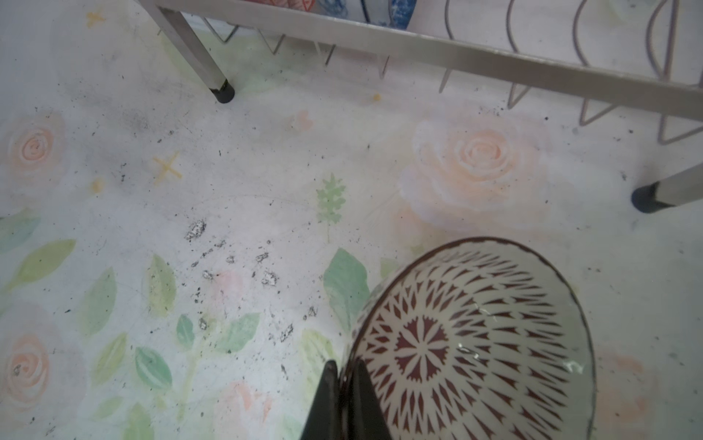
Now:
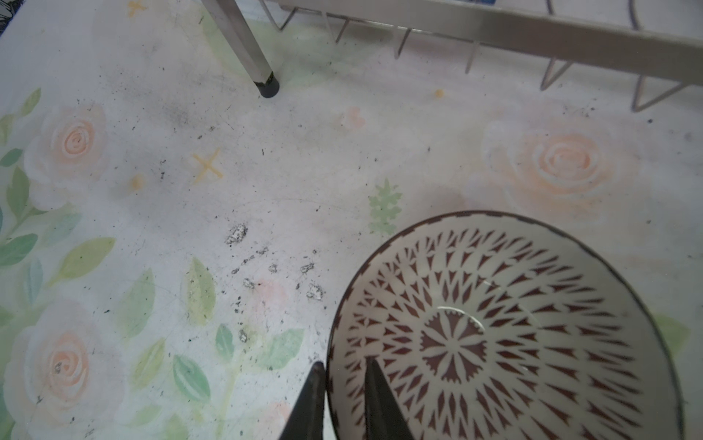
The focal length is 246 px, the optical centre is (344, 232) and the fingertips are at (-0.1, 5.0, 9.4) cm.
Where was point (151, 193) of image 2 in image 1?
[111, 195]
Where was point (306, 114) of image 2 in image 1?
[260, 117]
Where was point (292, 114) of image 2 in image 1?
[246, 118]
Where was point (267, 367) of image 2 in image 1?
[226, 351]
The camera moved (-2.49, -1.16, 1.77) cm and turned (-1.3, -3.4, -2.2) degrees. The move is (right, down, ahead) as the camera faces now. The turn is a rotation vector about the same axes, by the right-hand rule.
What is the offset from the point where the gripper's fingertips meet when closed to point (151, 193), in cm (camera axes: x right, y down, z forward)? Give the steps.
Same point in image 1: (111, 195)
Lens distortion: small
Corrected for the turn = (111, 195) rotated by (1.3, 3.4, 2.2) degrees = (138, 183)
Shift in x = 138 - 151 = -13 px
Pixels from centre = 138 - 344 = -206 px
Depth = (focal length * move right - pixels from centre * move ahead) / shift = (246 * (-2.49) - (-206) * 1.77) / (-13) = (-612.54 - (-364.62)) / (-13) = -247.92 / (-13) = 19.1 cm
Right of the camera = (x - centre x) * depth / focal length = (151 - 344) * 19.1 / 246 = -15.0 cm
Down from the camera = (y - centre y) * depth / focal length = (193 - 232) * 19.1 / 246 = -3.0 cm
Offset = (right, down, depth) - fingertips = (-15.0, -3.0, 19.1) - (-0.1, 5.0, 9.4) = (-14.9, -8.0, 9.7) cm
Would the fingertips close on that exact spot? no
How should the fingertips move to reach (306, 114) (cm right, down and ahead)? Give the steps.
Same point in image 1: (260, 117)
Lens distortion: small
Corrected for the turn = (260, 117) rotated by (1.3, 3.4, 2.2) degrees = (280, 109)
Shift in x = 280 - 306 = -26 px
Pixels from centre = 280 - 344 = -64 px
Depth = (focal length * move right - pixels from centre * move ahead) / shift = (246 * (-2.49) - (-64) * 1.77) / (-26) = (-612.54 - (-113.28)) / (-26) = -499.26 / (-26) = 19.2 cm
Right of the camera ≈ -3.0 cm
Down from the camera ≈ -8.7 cm
Offset = (right, down, depth) - fingertips = (-3.0, -8.7, 19.2) - (-0.1, 5.0, 9.4) = (-2.9, -13.7, 9.8) cm
Would the fingertips close on that exact spot? no
